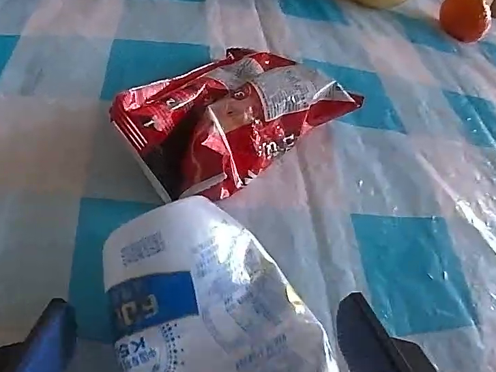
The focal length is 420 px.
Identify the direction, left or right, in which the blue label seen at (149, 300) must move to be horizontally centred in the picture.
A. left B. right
B.
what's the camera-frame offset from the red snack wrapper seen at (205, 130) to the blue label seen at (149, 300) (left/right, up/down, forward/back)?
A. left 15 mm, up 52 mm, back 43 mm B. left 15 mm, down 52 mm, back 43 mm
B.
